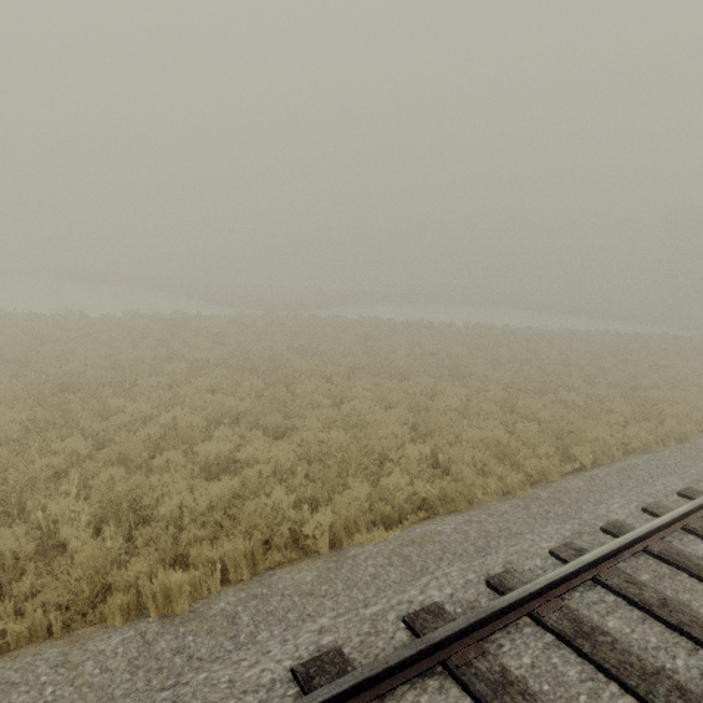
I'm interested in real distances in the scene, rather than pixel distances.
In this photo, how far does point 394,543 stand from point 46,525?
4533 mm

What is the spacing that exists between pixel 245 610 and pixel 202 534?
7.16 ft

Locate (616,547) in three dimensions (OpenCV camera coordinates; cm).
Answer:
(302, 222, 528)

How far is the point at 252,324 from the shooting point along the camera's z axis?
24981 mm

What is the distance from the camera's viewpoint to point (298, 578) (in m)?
5.20

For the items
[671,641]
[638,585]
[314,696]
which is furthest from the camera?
[638,585]

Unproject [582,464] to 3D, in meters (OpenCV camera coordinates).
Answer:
(4.76, 2.32, 9.50)

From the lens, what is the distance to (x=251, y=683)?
3.76 metres

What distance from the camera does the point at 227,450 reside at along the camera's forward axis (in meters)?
8.68

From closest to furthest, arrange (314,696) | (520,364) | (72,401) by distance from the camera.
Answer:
(314,696) → (72,401) → (520,364)

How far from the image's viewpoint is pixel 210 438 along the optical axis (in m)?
10.2

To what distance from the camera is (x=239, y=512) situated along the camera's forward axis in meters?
6.42

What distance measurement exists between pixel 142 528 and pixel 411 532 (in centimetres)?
354

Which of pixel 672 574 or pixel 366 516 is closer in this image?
pixel 672 574

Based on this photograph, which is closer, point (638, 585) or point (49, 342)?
point (638, 585)

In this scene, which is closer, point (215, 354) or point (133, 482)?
point (133, 482)

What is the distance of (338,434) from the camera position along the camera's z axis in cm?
923

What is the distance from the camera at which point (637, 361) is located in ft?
69.2

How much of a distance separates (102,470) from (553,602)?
6674 millimetres

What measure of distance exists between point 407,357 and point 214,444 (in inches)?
438
